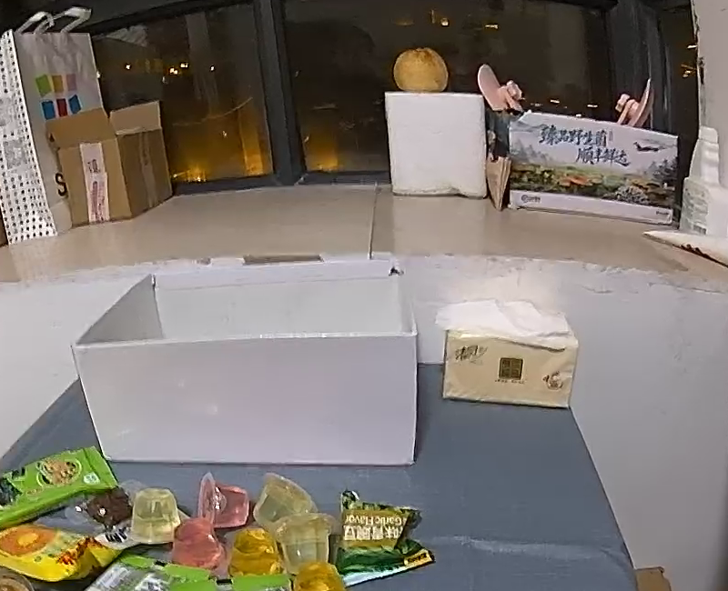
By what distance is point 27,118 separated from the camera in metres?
0.813

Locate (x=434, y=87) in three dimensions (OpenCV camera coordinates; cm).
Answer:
(13.5, -36.6, 93.0)

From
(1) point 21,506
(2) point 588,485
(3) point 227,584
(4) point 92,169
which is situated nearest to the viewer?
(3) point 227,584

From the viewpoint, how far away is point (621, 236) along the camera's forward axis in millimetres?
739

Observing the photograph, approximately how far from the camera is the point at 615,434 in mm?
655

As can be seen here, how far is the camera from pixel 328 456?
1.488 ft

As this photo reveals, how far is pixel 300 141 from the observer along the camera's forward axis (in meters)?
1.124

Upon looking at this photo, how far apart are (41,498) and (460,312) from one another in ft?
1.378

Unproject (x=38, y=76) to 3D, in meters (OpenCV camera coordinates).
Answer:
(-0.544, -0.438, 0.843)

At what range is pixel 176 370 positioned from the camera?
1.397ft

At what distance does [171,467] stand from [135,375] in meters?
0.092

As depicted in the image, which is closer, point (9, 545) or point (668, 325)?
point (9, 545)

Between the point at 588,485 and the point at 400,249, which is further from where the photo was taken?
the point at 400,249

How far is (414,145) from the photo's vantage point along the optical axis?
926 millimetres

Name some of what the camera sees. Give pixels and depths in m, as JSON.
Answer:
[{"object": "tissue pack", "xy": [510, 361], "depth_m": 0.534}]

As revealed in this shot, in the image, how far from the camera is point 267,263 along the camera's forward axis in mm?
615

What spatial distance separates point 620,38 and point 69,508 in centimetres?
121.4

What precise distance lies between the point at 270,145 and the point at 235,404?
2.604 ft
